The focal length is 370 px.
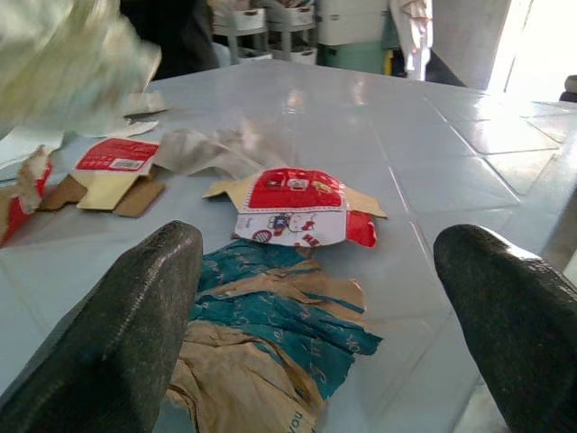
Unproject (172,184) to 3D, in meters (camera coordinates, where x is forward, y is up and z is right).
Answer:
(0.393, 0.029, -0.125)

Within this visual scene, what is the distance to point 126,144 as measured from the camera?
449mm

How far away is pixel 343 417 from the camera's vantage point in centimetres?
18.3

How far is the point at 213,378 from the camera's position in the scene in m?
0.171

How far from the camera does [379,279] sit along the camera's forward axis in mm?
267

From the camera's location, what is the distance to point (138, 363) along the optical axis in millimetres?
62

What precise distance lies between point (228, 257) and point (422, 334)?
138mm

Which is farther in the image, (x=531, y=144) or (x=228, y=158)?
(x=531, y=144)

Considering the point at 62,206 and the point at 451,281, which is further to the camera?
the point at 62,206

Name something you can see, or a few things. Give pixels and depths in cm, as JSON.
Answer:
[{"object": "red-and-white carton", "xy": [297, 207], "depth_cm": 30.4}]

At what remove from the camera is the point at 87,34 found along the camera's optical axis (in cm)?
20.9

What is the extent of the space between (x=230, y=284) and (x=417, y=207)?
20.2 centimetres

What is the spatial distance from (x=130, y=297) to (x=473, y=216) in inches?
13.30

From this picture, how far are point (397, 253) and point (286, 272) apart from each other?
0.312 feet

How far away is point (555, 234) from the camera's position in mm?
314

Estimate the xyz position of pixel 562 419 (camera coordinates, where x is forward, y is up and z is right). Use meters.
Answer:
(0.062, -0.035, 0.046)

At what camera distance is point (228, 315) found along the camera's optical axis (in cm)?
20.2

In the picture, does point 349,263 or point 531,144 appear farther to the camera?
point 531,144
